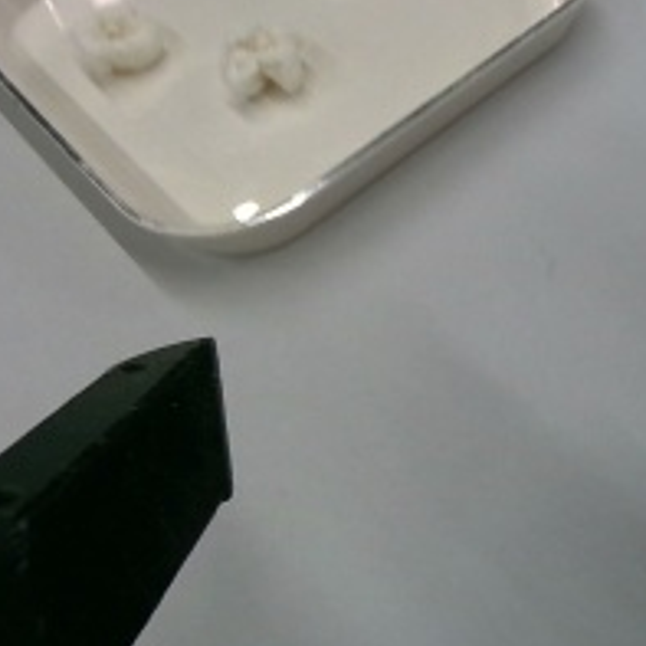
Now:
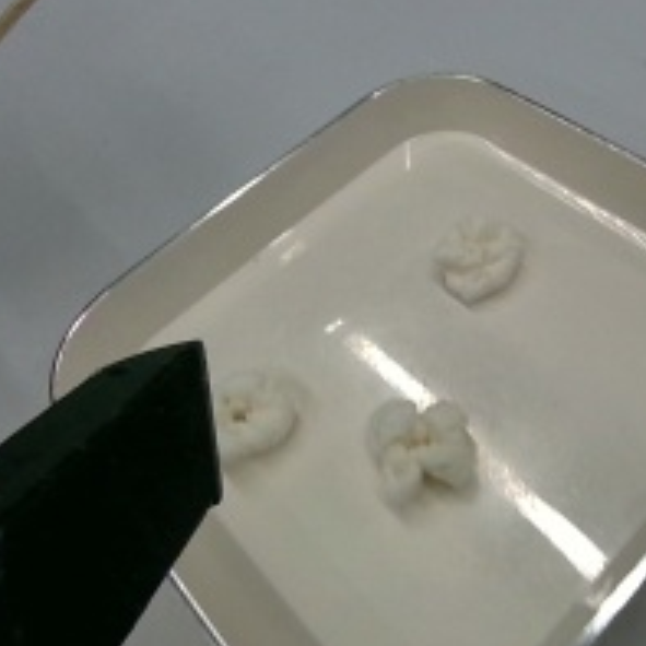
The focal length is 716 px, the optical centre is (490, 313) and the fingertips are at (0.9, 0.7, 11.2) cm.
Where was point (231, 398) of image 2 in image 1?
[106, 22]
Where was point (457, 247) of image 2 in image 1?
out of view
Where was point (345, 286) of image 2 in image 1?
out of view
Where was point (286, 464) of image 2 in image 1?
[153, 83]
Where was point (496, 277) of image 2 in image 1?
out of view
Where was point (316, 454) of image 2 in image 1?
[178, 78]
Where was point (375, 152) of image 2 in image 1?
out of view
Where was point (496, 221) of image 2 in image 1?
out of view
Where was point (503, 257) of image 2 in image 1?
out of view
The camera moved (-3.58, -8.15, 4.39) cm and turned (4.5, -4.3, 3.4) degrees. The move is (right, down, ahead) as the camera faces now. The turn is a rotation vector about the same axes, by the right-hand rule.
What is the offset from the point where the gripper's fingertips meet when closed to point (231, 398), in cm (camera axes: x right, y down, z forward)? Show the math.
Same point in image 1: (106, 22)
Lens distortion: small
Corrected for the turn = (106, 22) rotated by (-4.5, 4.3, -3.4) degrees = (168, 115)
Parallax in y = 115 - 398 = -283 px
Pixels from centre = 115 - 313 = -198 px
Depth = (focal length * move down - pixels from centre * move ahead) / parallax = (716 * (-8.15) - (-198) * 4.39) / (-283) = (-5835.4 - (-869.22)) / (-283) = -4966.18 / (-283) = 17.5 cm
Right of the camera = (x - centre x) * depth / focal length = (231 - 490) * 17.5 / 716 = -6.3 cm
Down from the camera = (y - centre y) * depth / focal length = (398 - 313) * 17.5 / 716 = 2.1 cm
Offset = (right, down, depth) - fingertips = (-6.3, 2.1, 17.5) - (0.9, 0.7, 11.2) = (-7.2, 1.4, 6.3) cm
Would the fingertips close on that exact spot? no
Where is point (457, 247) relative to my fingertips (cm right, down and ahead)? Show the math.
Same point in image 1: out of view, so can't triangulate
Estimated depth ≈ 19.0 cm
Right of the camera = (x - centre x) * depth / focal length = (457 - 490) * 19.0 / 716 = -0.9 cm
Down from the camera = (y - centre y) * depth / focal length = (247 - 313) * 19.0 / 716 = -1.8 cm
Offset = (right, down, depth) - fingertips = (-0.9, -1.8, 19.0) - (0.9, 0.7, 11.2) = (-1.8, -2.5, 7.8) cm
Would the fingertips close on that exact spot? no
